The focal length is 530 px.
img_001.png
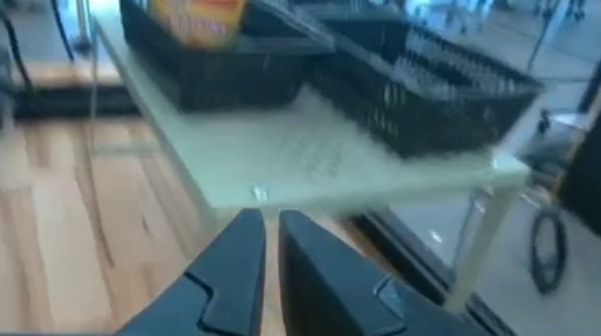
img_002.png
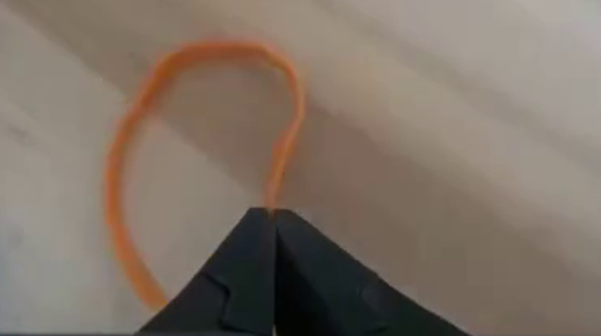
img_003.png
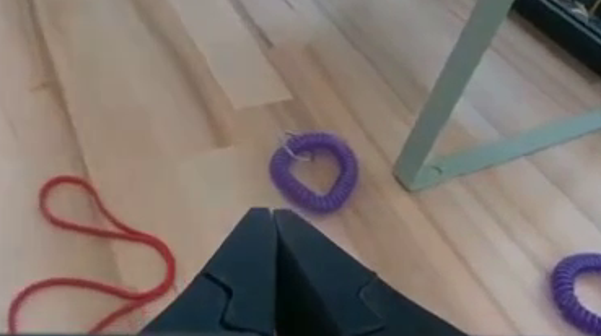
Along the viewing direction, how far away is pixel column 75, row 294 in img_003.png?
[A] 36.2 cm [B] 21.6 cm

B

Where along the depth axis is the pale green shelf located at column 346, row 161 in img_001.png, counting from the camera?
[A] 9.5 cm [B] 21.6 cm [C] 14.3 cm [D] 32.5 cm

D

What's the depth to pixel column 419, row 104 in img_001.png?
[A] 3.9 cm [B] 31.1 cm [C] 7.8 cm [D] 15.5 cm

B

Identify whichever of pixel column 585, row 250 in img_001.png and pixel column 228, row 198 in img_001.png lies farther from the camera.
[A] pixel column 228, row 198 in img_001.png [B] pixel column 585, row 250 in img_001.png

B

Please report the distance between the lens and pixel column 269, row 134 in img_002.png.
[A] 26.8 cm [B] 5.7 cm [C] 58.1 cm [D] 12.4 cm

D

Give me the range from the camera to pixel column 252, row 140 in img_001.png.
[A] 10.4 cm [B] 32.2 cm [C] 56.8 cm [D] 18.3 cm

B

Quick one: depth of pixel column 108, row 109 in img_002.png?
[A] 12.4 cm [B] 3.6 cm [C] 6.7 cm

A

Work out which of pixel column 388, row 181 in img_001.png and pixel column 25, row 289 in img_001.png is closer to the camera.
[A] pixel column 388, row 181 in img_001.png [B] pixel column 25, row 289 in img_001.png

A

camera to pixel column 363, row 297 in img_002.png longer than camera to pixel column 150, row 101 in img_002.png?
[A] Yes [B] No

B

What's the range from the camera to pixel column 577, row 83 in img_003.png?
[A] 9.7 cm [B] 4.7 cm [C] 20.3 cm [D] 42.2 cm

D

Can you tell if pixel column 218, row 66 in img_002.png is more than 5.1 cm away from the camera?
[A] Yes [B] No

A

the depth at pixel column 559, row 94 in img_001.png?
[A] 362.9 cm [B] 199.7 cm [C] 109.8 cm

A

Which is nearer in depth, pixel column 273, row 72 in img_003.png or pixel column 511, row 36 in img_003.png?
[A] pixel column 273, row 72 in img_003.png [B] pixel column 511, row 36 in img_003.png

A

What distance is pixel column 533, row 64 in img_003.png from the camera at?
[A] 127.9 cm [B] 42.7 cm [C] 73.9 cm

B

